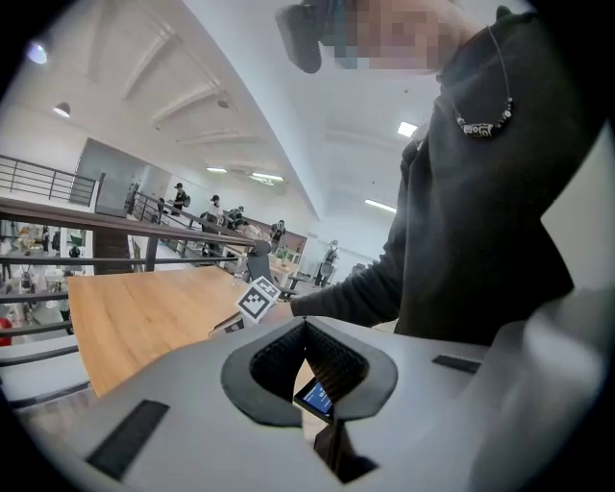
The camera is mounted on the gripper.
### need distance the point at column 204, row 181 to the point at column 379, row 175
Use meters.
5.5 metres

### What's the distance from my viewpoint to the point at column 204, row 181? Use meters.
4.2 metres

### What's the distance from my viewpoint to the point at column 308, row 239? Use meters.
4.1 metres

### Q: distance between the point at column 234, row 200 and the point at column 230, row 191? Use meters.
0.4 metres

